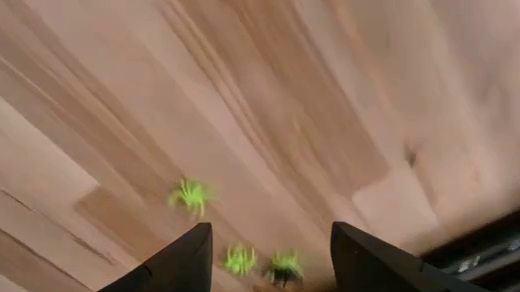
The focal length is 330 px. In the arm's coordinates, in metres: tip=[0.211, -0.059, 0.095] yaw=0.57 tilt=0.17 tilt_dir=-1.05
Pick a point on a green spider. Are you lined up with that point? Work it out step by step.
Green spider: at (191, 193)
Spot straight below the gripper: (264, 122)
Gap right in the image ≈ -0.049 m
Gap up in the image ≈ -0.052 m
Image right, in the arm's axes = (cos(yaw), sin(yaw)) = (cos(0.57), sin(0.57)) = (0.842, 0.540)
Image up, in the arm's axes = (-sin(yaw), cos(yaw)) = (-0.540, 0.842)
Move = gap right × image right + gap up × image up = -0.049 × (0.842, 0.540) + (-0.052) × (-0.540, 0.842) = (-0.013, -0.070) m
Target = tip + move = (0.211, -0.059) + (-0.013, -0.070) = (0.198, -0.129) m
Length of the move = √((-0.013)² + (-0.070)²) = 0.071 m
Lined up (within 0.02 m)? 0.071 ≥ 0.02, so no
